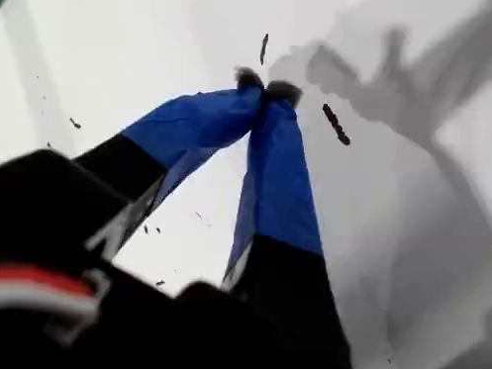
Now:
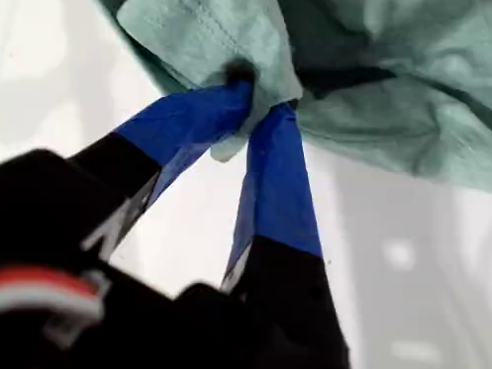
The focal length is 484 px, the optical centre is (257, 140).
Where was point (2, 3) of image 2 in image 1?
out of view
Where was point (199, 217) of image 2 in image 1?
[78, 15]
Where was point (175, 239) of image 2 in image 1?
[67, 60]
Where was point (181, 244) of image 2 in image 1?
[73, 62]
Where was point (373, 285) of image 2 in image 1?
out of view
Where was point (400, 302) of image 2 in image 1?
out of view
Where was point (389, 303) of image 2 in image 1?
out of view
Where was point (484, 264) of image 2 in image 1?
out of view
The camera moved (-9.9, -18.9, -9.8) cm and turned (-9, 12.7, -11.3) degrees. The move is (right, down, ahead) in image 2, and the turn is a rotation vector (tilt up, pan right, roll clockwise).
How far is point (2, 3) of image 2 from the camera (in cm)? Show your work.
Match in image 1: out of view, so can't triangulate
Estimated depth ≈ 38.5 cm
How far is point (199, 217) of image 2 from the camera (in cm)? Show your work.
Match in image 1: (78, 15)
Lens distortion: small
Without the rotation = (78, 15) rotated by (9, -12.7, 11.3) degrees = (-31, -142)
Parallax in y = -142 - 217 = -359 px
Pixels from centre = -142 - 140 = -282 px
Depth = (focal length · move down - pixels from centre · move ahead) / parallax = (484 · (-18.9) - (-282) · (-9.8)) / (-359) = (-9147.6 - 2763.6) / (-359) = -11911.2 / (-359) = 33.2 cm
